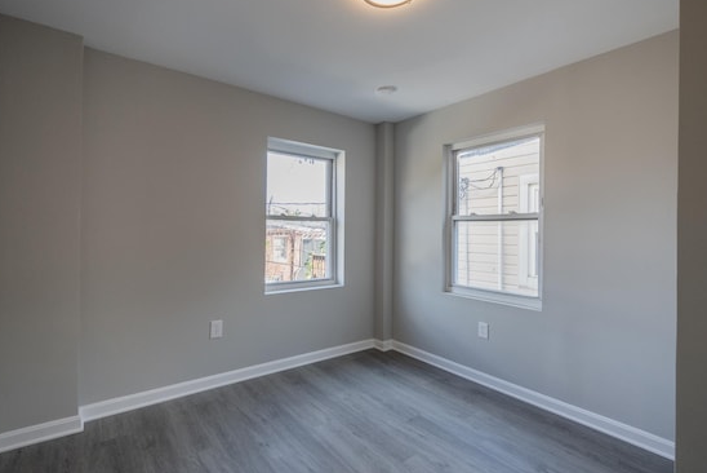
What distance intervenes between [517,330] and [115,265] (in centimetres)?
299

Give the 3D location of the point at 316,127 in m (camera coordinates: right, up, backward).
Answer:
(-0.36, 1.05, -3.42)

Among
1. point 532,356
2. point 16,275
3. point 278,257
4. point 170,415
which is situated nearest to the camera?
point 16,275

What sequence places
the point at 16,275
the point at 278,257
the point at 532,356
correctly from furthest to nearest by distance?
1. the point at 278,257
2. the point at 532,356
3. the point at 16,275

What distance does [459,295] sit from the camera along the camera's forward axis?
3.30m

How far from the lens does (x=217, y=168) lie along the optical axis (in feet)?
9.13

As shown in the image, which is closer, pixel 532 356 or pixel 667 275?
pixel 667 275

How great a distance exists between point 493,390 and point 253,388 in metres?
1.92

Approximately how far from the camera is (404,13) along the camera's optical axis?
194cm

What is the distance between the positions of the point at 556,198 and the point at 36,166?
11.0ft

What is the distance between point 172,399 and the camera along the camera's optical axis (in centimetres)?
254

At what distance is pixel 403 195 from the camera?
149 inches

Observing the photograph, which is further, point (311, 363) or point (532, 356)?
point (311, 363)

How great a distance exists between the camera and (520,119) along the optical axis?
283cm

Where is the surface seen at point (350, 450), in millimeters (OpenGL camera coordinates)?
(-25, -1232, -2062)

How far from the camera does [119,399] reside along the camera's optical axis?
2.34 m

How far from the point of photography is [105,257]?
2.29 metres

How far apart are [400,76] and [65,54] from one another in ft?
7.19

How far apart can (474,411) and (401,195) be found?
2085mm

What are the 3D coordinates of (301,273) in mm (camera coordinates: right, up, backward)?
(-527, -364, -3503)

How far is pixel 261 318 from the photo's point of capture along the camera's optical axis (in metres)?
3.08

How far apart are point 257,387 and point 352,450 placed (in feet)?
3.55

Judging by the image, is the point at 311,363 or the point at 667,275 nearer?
the point at 667,275
